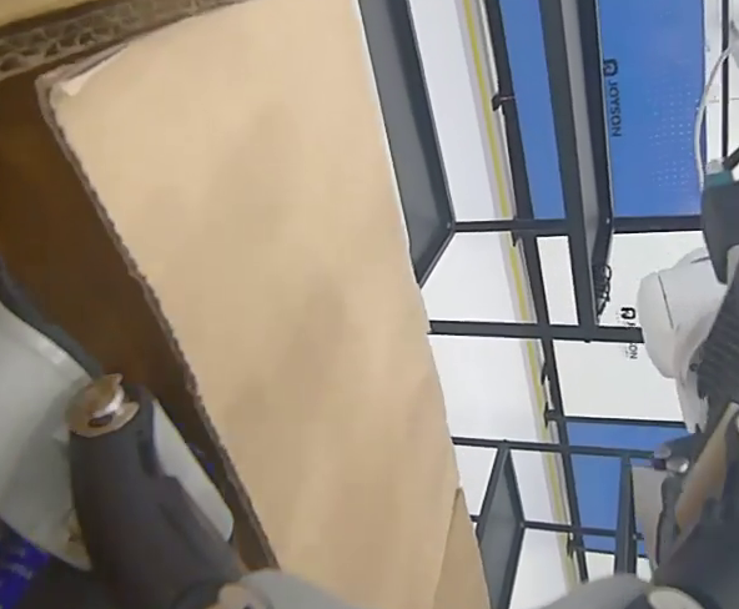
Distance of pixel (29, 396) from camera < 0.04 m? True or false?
false
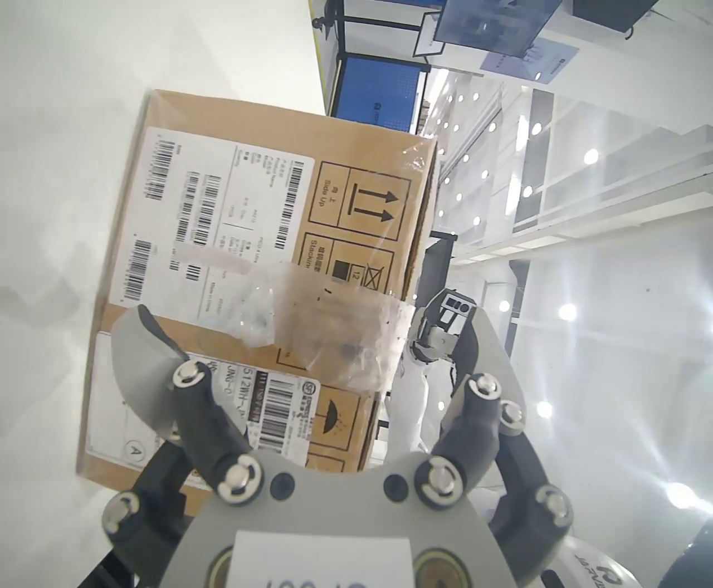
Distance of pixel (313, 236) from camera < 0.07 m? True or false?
false
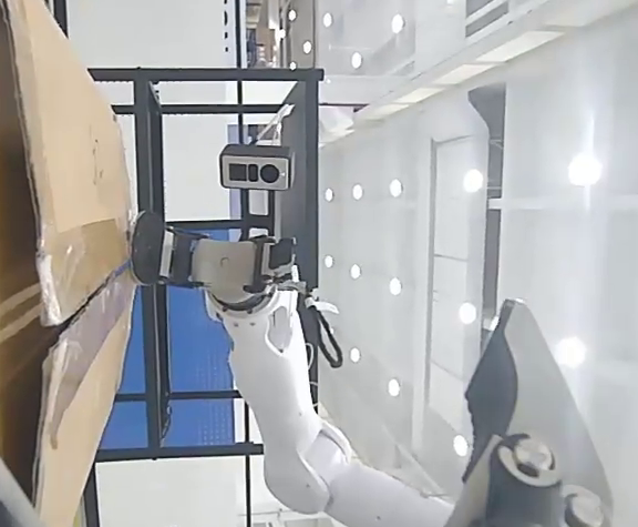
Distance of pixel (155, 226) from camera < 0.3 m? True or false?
false
